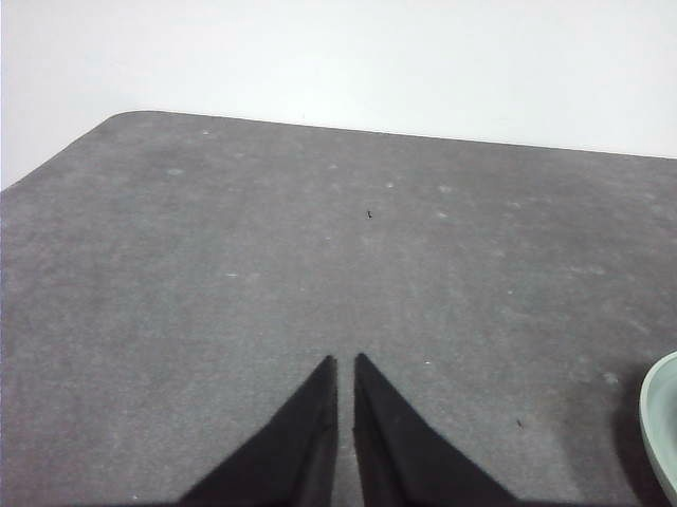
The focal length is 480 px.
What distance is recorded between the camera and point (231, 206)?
0.468 meters

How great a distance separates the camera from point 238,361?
0.962 feet

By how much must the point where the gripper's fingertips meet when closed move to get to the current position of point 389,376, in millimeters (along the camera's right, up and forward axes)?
(26, -46, 172)

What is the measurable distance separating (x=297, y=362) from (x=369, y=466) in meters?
0.203

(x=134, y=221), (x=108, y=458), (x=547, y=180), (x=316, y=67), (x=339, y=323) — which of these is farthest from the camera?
(x=316, y=67)

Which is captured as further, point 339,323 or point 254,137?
point 254,137

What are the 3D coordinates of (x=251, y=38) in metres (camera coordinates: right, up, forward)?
(-0.128, 0.290, 0.647)

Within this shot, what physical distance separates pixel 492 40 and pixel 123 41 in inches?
19.52

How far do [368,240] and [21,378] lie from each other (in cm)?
27.7

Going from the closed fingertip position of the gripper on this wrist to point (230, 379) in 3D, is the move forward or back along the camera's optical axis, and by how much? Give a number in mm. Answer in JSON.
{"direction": "forward", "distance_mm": 157}

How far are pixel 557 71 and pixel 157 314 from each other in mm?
630

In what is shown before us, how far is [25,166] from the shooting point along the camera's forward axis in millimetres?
724

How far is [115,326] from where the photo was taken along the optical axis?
12.13 inches

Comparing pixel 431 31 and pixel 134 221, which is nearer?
pixel 134 221

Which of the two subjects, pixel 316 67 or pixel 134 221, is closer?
pixel 134 221

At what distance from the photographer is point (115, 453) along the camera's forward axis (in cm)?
23.4

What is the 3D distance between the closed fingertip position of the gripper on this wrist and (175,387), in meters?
0.184

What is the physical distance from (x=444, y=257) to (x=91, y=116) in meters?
0.564

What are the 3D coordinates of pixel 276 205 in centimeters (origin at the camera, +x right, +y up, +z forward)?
(-7.0, 4.9, 48.0)

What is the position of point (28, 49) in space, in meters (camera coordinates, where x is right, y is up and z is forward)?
(-0.425, 0.274, 0.641)

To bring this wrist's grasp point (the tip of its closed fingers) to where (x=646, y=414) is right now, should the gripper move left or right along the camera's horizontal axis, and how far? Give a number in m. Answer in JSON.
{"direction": "right", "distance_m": 0.158}

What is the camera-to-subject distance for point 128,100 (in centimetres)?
68.5

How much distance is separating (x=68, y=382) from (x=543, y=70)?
26.79 inches

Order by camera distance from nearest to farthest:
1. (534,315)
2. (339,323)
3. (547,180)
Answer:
(339,323)
(534,315)
(547,180)

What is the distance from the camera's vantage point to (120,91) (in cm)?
67.8

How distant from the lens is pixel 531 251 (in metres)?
0.449

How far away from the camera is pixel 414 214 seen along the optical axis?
493mm
